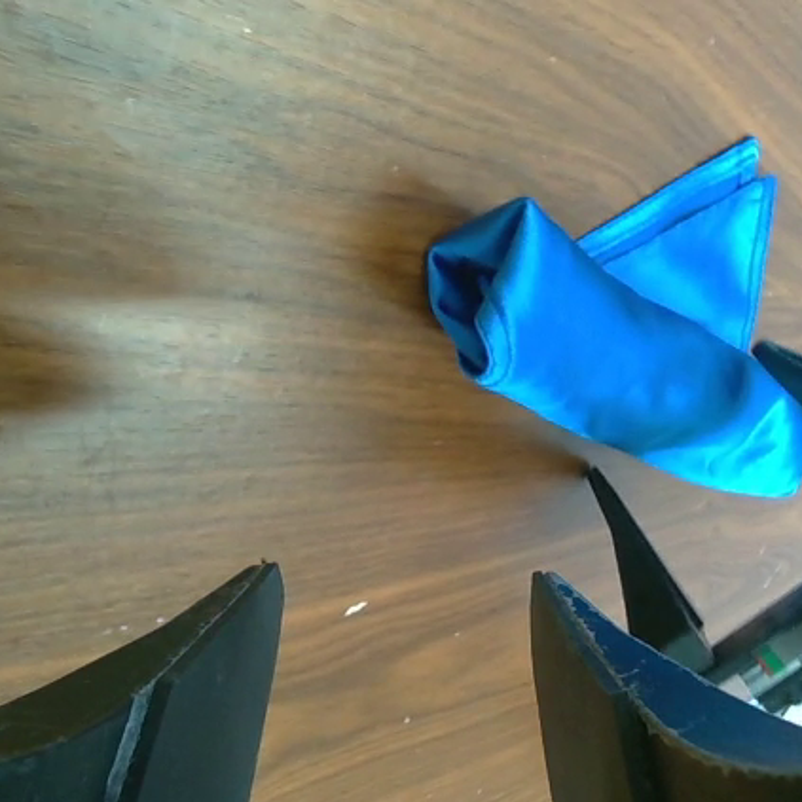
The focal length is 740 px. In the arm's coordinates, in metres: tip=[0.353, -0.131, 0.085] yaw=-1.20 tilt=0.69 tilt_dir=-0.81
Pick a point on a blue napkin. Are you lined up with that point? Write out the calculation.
Blue napkin: at (615, 332)
Where the gripper would land if it went straight down: (243, 428)
Offset right in the image ≈ 0.112 m
Offset up in the image ≈ 0.008 m
Image right, in the arm's axes = (cos(yaw), sin(yaw)) = (cos(-1.20), sin(-1.20)) = (0.362, -0.932)
Image up, in the arm's axes = (-sin(yaw), cos(yaw)) = (0.932, 0.362)
Move = offset right * image right + offset up * image up = 0.112 * (0.362, -0.932) + 0.008 * (0.932, 0.362) = (0.048, -0.101) m
New position = tip + move = (0.353, -0.131) + (0.048, -0.101) = (0.401, -0.232) m
Length of the move = sqrt(0.048^2 + (-0.101)^2) = 0.112 m
Lined up (within 0.02 m)? 0.112 >= 0.02, so no
